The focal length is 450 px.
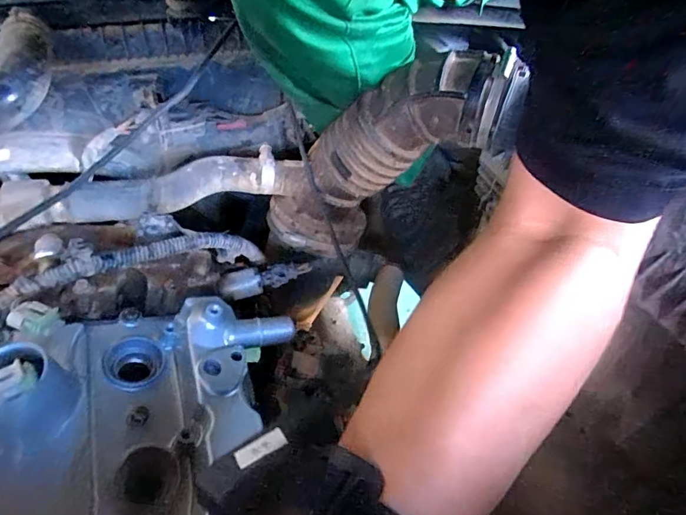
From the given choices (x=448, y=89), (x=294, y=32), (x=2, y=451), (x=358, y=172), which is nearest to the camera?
(x=2, y=451)

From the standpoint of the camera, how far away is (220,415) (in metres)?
0.302

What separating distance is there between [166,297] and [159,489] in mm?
152

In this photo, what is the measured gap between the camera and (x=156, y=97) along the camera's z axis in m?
0.478

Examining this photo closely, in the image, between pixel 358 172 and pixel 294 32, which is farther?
pixel 358 172

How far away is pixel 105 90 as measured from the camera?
1.553 feet

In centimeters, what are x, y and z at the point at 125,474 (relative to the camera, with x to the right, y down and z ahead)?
(-14.4, 14.4, 29.9)

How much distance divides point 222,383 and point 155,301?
117 mm

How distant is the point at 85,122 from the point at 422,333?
0.450 m

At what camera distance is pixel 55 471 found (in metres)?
0.286

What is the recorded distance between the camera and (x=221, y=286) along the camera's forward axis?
0.406 metres

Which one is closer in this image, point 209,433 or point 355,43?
point 209,433

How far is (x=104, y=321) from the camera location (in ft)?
1.192

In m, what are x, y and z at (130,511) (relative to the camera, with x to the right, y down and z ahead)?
(-0.135, 0.161, 0.286)

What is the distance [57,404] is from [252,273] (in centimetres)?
17.9

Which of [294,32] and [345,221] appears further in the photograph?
[345,221]

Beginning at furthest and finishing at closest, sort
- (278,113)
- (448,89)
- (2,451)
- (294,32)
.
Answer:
(278,113) → (448,89) → (294,32) → (2,451)

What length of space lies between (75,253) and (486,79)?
341 millimetres

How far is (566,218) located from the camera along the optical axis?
0.649 feet

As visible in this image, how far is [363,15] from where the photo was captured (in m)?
0.337

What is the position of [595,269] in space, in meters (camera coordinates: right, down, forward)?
(0.107, 0.005, 0.190)

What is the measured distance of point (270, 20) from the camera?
12.69 inches

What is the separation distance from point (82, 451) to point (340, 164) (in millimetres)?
318
